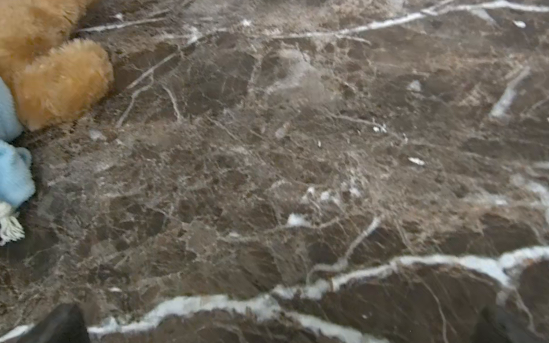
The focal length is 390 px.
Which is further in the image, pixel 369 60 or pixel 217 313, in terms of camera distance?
pixel 369 60

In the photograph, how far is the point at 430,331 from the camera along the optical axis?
0.167 metres

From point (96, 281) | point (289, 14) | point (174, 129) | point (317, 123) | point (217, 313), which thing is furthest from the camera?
point (289, 14)

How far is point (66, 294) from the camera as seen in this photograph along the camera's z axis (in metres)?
0.207

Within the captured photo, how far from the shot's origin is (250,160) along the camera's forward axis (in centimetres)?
22.6

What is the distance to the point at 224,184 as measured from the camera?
0.727ft

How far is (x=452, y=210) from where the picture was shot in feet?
0.617

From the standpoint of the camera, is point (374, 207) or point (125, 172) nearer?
point (374, 207)

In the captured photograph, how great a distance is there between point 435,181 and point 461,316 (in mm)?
58

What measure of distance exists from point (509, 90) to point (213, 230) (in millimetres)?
179

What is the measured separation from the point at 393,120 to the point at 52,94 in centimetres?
21.4

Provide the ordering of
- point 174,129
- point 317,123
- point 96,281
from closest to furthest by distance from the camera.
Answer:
point 96,281 < point 317,123 < point 174,129

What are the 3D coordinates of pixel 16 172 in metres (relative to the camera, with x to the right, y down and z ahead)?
(-0.152, -0.001, 0.233)

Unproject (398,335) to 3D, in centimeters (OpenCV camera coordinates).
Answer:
(5.0, 6.0, 16.8)

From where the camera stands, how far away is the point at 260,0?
30.2 cm

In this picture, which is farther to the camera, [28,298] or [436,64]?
[436,64]

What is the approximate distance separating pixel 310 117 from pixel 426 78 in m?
0.073

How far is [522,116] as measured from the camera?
20.4cm

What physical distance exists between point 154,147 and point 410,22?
18.8cm

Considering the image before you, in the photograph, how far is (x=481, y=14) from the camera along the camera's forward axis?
9.74 inches

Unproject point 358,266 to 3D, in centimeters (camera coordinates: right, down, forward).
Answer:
(3.8, 3.9, 18.5)

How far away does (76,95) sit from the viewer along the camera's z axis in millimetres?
255

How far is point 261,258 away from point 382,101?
0.109 meters
